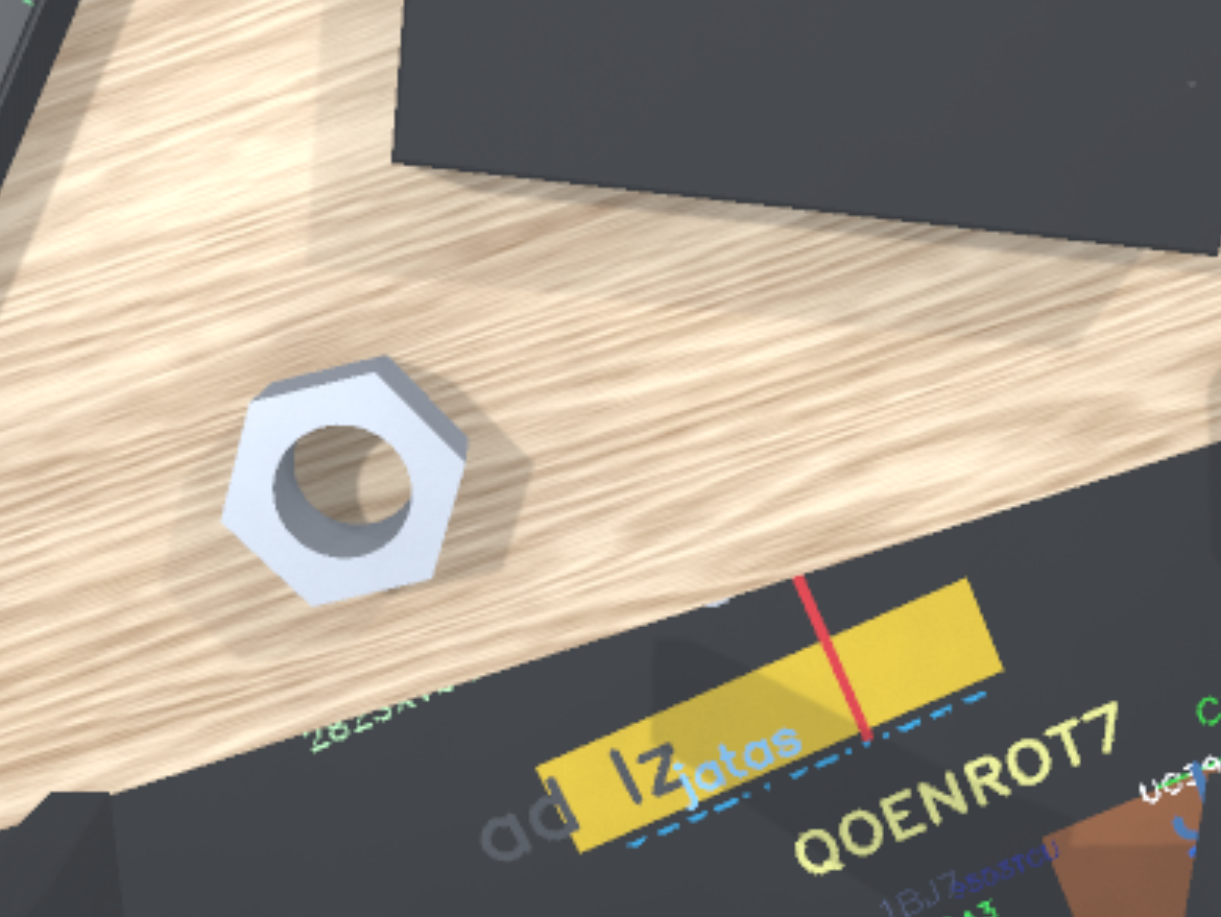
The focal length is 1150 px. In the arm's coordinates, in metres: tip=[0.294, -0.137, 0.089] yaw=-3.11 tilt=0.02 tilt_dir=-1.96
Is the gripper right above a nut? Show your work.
Nut: pixel (311, 533)
Going straight down, the gripper lands at: (582, 530)
Gap right in the picture ≈ -0.050 m
Gap up in the picture ≈ 0.005 m
Picture right, in the arm's axes = (cos(yaw), sin(yaw)) = (cos(-3.11), sin(-3.11)) = (-1.000, -0.032)
Picture up, in the arm's axes = (-sin(yaw), cos(yaw)) = (0.032, -1.000)
Move = gap right × picture right + gap up × picture up = -0.050 × (-1.000, -0.032) + 0.005 × (0.032, -1.000) = (0.050, -0.003) m
Goal = tip + move = (0.294, -0.137) + (0.050, -0.003) = (0.344, -0.140) m
Distance to move = √(0.050² + (-0.003)²) = 0.050 m
Lined up (within 0.02 m)? 0.050 ≥ 0.02, so no
